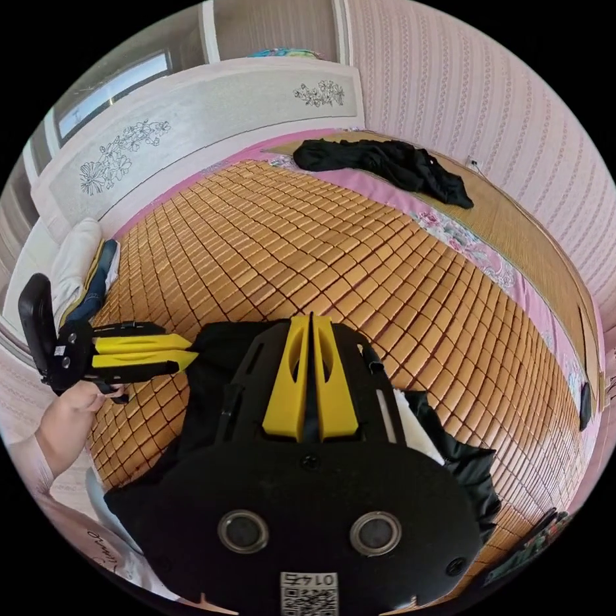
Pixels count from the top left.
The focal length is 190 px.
Question: Where along the depth axis is the point at 201,458, counting from the camera (cm)? Just the number.
Answer: 4.0

Question: How much distance lies between the point at 293,448 and the point at 274,478, point to point (cm)? Just the number.
Answer: 1.1

Question: Estimate how far from the lens the point at 293,448 is. In cm, please. Just the number.
Answer: 4.6

Question: Where along the depth axis is the point at 368,434, counting from the camera (cm)? Just the number.
Answer: 5.2

Question: how far away is the point at 352,479 from the camera in this shot
In cm, please. Just the number.
Answer: 3.6

Question: What's the depth of the point at 269,467 in this frame (cm)? Just the number.
Answer: 4.0

Question: I need to know: is the point at 274,478 over 7cm from the camera? Yes or no?
Answer: no

Question: The point at 267,462 is how far from the camera (cm)? Just the number.
Answer: 4.1

